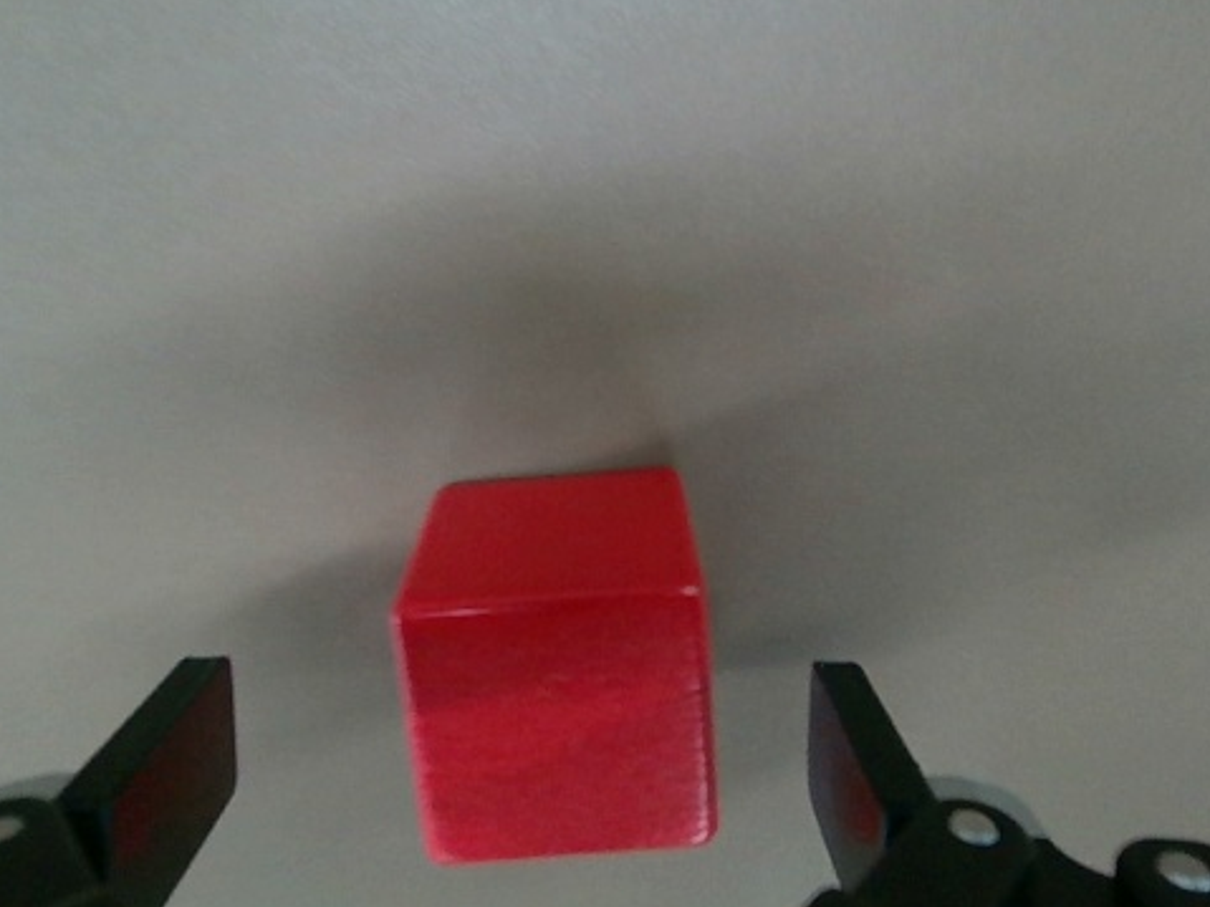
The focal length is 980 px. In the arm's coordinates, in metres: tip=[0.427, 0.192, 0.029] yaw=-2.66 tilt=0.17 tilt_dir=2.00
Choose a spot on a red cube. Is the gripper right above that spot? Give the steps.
Red cube: at (557, 698)
Where the gripper would land: (524, 684)
Error right in the image ≈ 0.007 m
Error up in the image ≈ 0.016 m
Image right, in the arm's axes = (cos(yaw), sin(yaw)) = (cos(-2.66), sin(-2.66)) = (-0.886, -0.463)
Image up, in the arm's axes = (-sin(yaw), cos(yaw)) = (0.463, -0.886)
Move = error right × image right + error up × image up = 0.007 × (-0.886, -0.463) + 0.016 × (0.463, -0.886) = (0.001, -0.017) m
New position = tip + move = (0.427, 0.192) + (0.001, -0.017) = (0.428, 0.175) m
Distance to move = √(0.001² + (-0.017)²) = 0.017 m
Lined up (within 0.02 m)? 0.017 < 0.02, so yes
